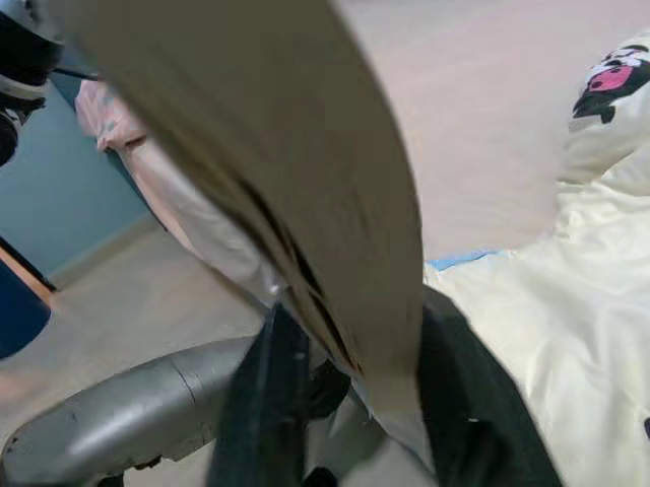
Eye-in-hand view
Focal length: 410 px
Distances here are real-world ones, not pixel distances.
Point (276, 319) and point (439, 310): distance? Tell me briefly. The Euclidean distance from point (276, 319) to point (439, 310) measures 3.2 cm.
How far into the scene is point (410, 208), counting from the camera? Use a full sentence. The distance from the camera to point (410, 208) comes out to 6.6 cm.
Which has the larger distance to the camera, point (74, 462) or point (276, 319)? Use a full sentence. Out of point (74, 462) and point (276, 319), the one further from the camera is point (74, 462).
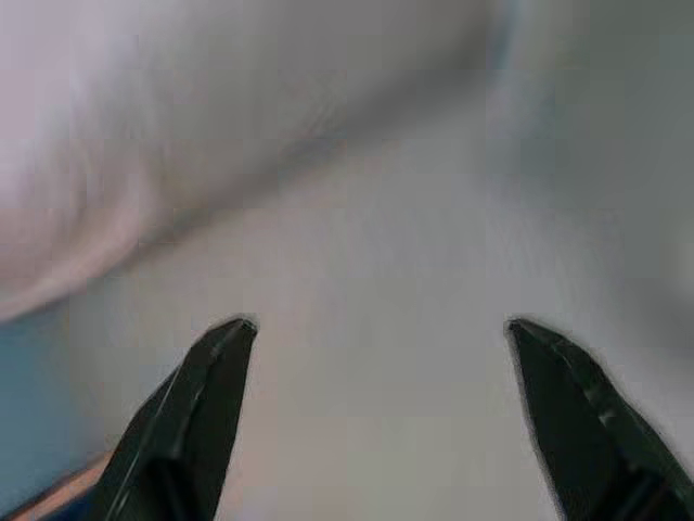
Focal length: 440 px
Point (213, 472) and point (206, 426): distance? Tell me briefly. The Euclidean distance from point (213, 472) to point (206, 426) measures 0.9 cm.
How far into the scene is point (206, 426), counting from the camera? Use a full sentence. The distance from the camera to point (206, 426) comes out to 7.9 cm.
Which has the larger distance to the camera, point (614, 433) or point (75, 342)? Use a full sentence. Out of point (614, 433) and point (75, 342), the one further from the camera is point (75, 342).
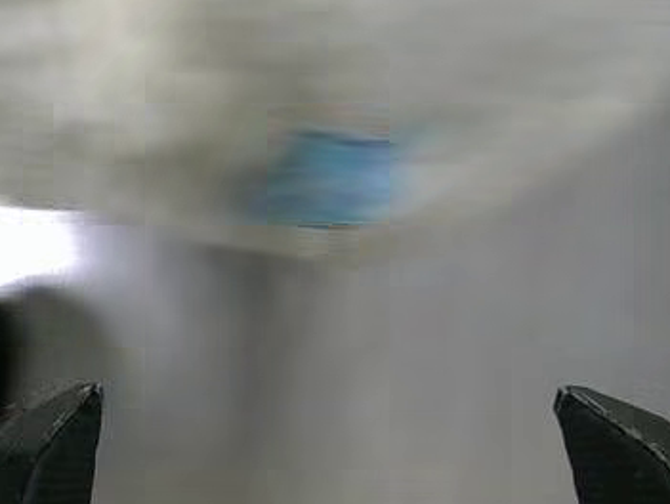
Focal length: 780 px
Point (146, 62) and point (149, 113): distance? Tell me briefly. The Euclidean distance from point (146, 62) to point (149, 113) measures 1.9 cm.
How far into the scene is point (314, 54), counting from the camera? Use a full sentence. The distance from the camera to point (314, 54) comes out to 24.2 cm.
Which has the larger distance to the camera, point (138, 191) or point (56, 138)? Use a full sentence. Out of point (138, 191) and point (56, 138), the one further from the camera is point (138, 191).
